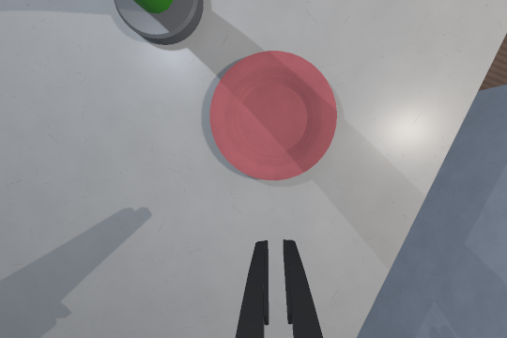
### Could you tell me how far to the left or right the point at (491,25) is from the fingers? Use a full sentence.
The TCP must translate sideways to align with the point at (491,25), by 244 mm to the right.

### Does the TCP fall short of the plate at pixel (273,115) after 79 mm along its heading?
yes

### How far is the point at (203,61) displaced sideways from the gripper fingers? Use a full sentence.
Taken left-right from the claw, the point at (203,61) is located 77 mm to the left.

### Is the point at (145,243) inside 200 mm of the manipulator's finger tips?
no

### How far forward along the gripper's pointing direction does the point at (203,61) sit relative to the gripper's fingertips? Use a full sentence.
The remaining forward travel before the fingers are even with the point at (203,61) is 212 mm.

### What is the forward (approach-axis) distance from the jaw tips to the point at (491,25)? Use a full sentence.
For the fingertips to be even with the point at (491,25), the arm must advance 216 mm.

